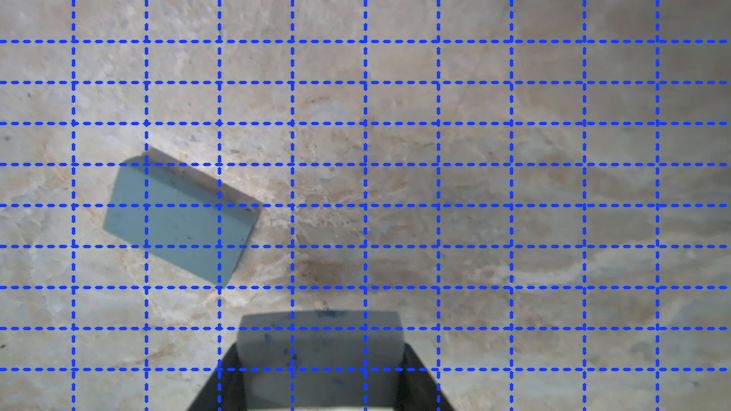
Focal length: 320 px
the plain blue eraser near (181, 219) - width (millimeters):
26
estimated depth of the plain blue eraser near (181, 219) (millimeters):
101
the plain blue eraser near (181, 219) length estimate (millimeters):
43
